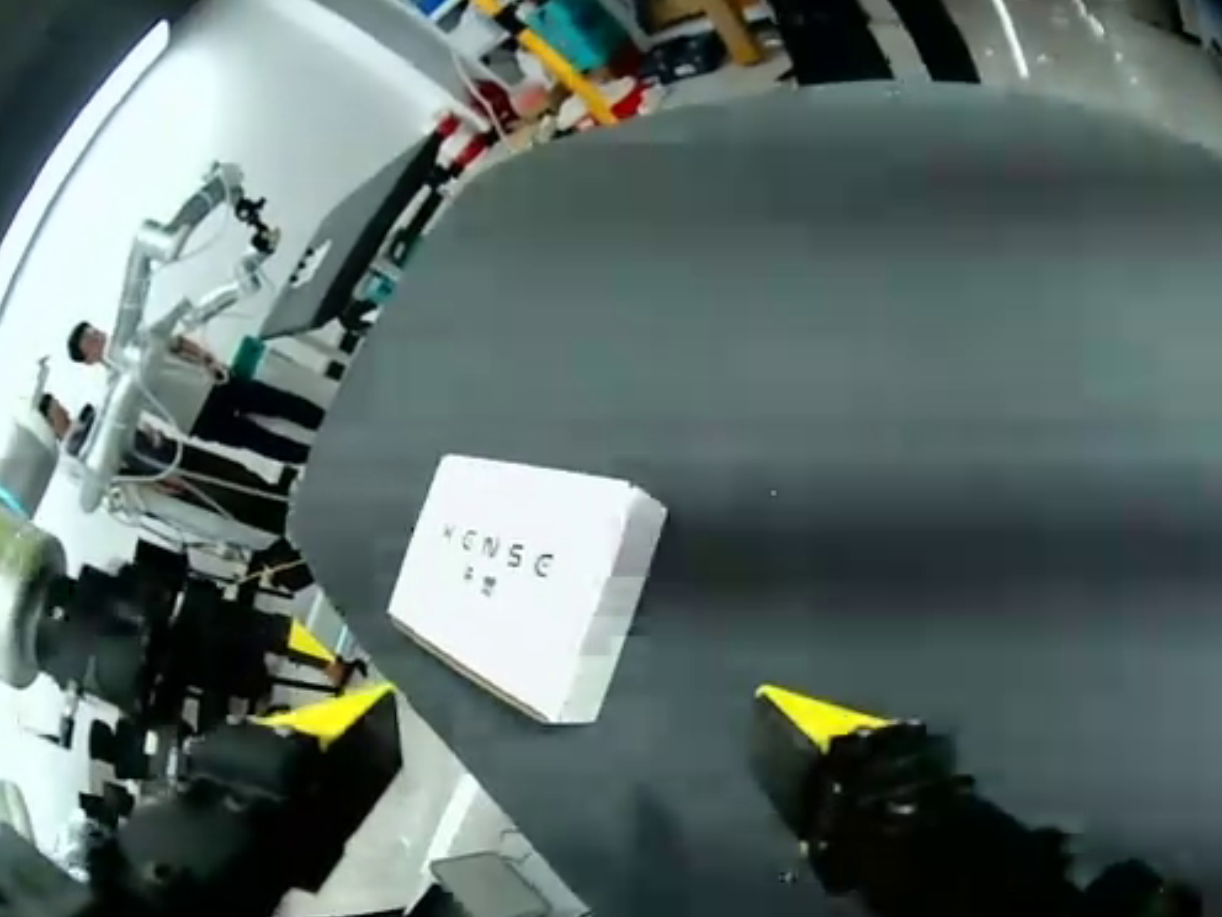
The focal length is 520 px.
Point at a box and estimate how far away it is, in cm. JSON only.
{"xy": [526, 585], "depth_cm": 32.1}
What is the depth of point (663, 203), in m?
0.428
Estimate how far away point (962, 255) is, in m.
0.230
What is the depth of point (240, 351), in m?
2.338
